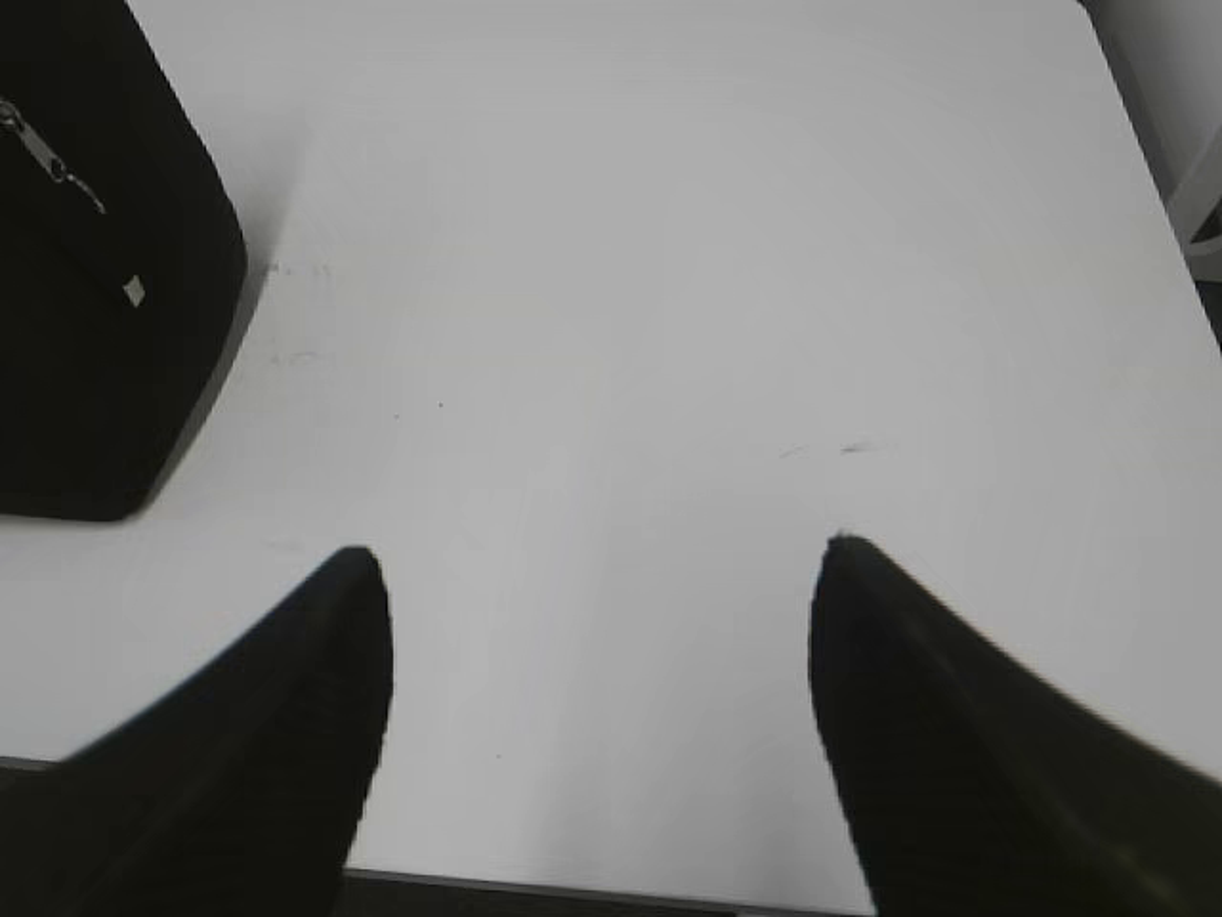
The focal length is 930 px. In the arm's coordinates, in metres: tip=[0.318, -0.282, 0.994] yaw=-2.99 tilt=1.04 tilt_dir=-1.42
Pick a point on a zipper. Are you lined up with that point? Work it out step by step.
Zipper: at (52, 161)
Where the gripper would land if lowered straight down: (598, 908)
Gap right in the image ~ -0.183 m
Gap up in the image ~ 0.211 m
Image right, in the arm's axes = (cos(yaw), sin(yaw)) = (cos(-2.99), sin(-2.99)) = (-0.989, -0.151)
Image up, in the arm's axes = (-sin(yaw), cos(yaw)) = (0.151, -0.989)
Move = gap right * image right + gap up * image up = -0.183 * (-0.989, -0.151) + 0.211 * (0.151, -0.989) = (0.213, -0.181) m
Target = tip + move = (0.318, -0.282) + (0.213, -0.181) = (0.531, -0.463) m
Distance to move = sqrt(0.213**2 + (-0.181)**2) = 0.280 m
Lined up (within 0.02 m)? 0.280 >= 0.02, so no
